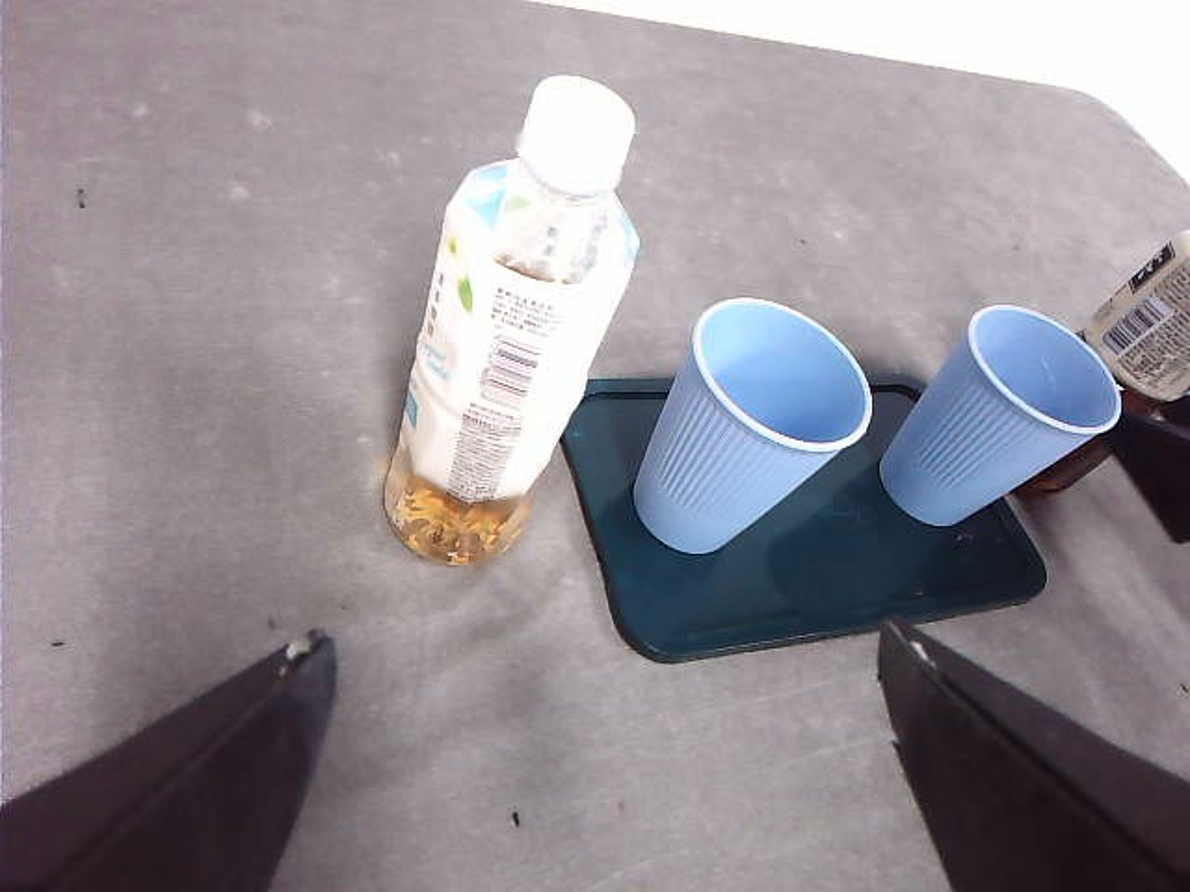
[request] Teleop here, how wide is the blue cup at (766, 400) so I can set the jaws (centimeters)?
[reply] About 7.1 cm, judging by the image.
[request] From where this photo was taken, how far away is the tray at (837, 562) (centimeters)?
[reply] 44.2 cm.
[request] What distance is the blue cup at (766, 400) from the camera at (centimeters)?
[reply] About 40.7 cm from the camera.
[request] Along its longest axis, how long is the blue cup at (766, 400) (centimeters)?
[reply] Estimated 11.9 cm.
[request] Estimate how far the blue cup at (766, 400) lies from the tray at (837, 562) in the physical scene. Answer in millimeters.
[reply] Looks like 100 mm.
